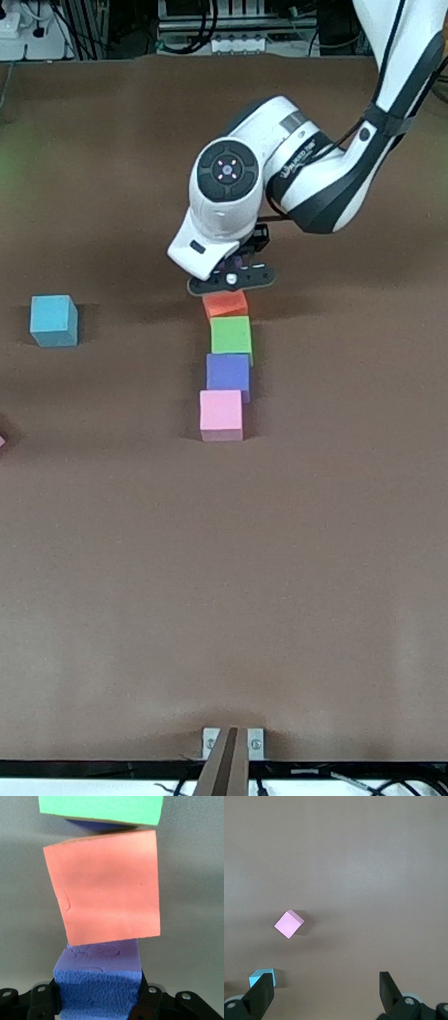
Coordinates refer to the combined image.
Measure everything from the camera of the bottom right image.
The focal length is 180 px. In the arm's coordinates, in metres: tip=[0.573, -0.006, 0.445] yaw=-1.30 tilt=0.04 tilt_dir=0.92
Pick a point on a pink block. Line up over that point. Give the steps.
Pink block: at (289, 924)
Where the gripper would land: (337, 915)
Offset right in the image ~ -0.146 m
Offset up in the image ~ -0.020 m
Image right, in the arm's axes = (cos(yaw), sin(yaw)) = (cos(-1.30), sin(-1.30)) = (0.267, -0.964)
Image up, in the arm's axes = (-sin(yaw), cos(yaw)) = (0.964, 0.267)
Move = offset right * image right + offset up * image up = -0.146 * (0.267, -0.964) + (-0.020) * (0.964, 0.267) = (-0.058, 0.135) m
New position = tip + move = (0.573, -0.006) + (-0.058, 0.135) = (0.515, 0.129) m
Distance to move = sqrt((-0.058)**2 + 0.135**2) = 0.147 m
Lined up before the move (within 0.02 m)? 0.147 >= 0.02, so no
